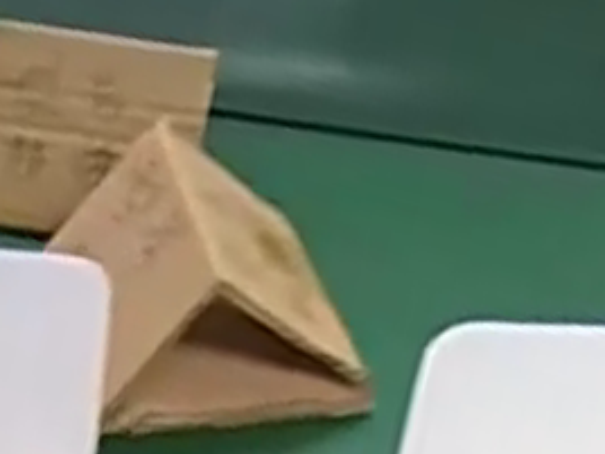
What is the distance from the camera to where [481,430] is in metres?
0.393

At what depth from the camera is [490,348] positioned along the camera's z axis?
38.4cm

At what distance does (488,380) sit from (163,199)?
263mm

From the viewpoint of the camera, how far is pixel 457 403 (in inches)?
15.22

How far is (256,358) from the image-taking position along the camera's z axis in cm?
60.8

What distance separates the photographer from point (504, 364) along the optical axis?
15.21 inches

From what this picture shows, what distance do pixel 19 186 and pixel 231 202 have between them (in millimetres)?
104

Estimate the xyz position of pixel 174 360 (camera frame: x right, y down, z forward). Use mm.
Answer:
(-46, 48, 600)

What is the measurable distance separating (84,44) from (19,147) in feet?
0.167

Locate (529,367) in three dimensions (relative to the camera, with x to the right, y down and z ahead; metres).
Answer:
(0.052, 0.032, 0.388)

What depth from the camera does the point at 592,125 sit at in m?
0.886

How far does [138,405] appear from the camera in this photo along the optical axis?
60.9cm

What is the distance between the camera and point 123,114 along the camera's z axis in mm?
693

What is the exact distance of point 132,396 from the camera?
0.606 meters

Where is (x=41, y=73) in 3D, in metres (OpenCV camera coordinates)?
(-0.108, -0.064, 0.687)
